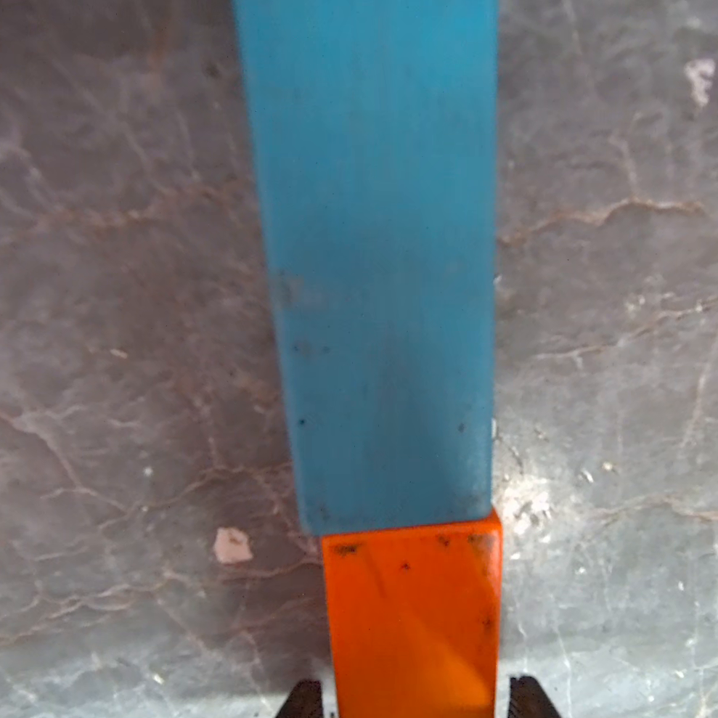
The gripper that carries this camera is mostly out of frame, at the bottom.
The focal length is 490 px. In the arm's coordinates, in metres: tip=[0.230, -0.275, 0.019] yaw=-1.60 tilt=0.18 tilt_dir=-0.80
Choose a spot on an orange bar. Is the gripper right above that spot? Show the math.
Orange bar: at (415, 658)
Where the gripper would land: (416, 702)
Offset right in the picture ≈ -0.001 m
Offset up in the picture ≈ 0.017 m
Picture right, in the arm's axes = (cos(yaw), sin(yaw)) = (cos(-1.60), sin(-1.60)) = (-0.029, -1.000)
Picture up, in the arm's axes = (-sin(yaw), cos(yaw)) = (1.000, -0.029)
Move = offset right · picture right + offset up · picture up = -0.001 · (-0.029, -1.000) + 0.017 · (1.000, -0.029) = (0.017, 0.001) m
New position = tip + move = (0.230, -0.275) + (0.017, 0.001) = (0.247, -0.274) m
Distance to move = √(0.017² + 0.001²) = 0.017 m
Lined up (within 0.02 m)? 0.017 < 0.02, so yes
